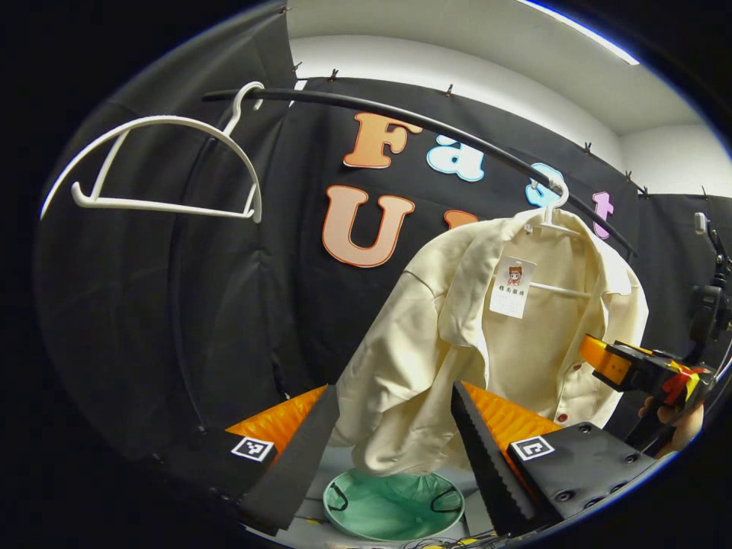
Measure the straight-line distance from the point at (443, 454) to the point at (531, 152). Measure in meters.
about 1.293 m

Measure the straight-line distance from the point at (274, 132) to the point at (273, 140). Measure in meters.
about 0.045 m

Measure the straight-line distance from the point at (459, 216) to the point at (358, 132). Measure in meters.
about 0.576 m

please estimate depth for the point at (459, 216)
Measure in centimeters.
about 83.8 cm

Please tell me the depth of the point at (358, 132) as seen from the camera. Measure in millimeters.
about 859 mm

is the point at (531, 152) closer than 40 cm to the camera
no

